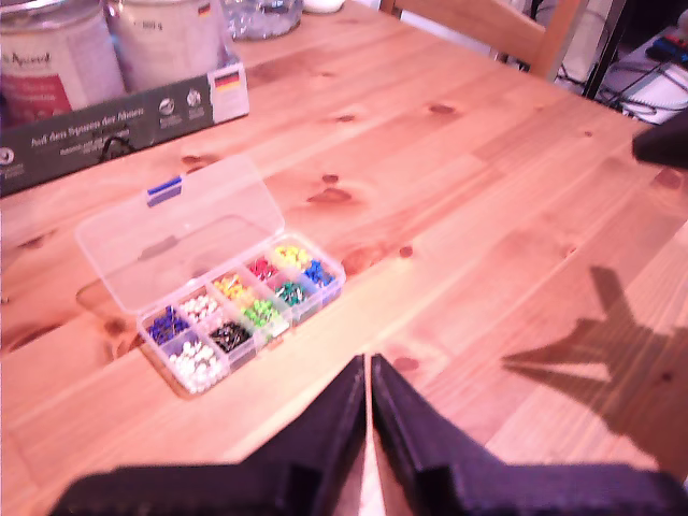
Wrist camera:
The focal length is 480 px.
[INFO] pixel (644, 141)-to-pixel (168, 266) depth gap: 12.5cm
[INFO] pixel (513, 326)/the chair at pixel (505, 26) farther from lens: The chair at pixel (505, 26)
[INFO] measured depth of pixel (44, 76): 36.9cm
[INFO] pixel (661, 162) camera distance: 22.3cm
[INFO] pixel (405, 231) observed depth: 39.3cm
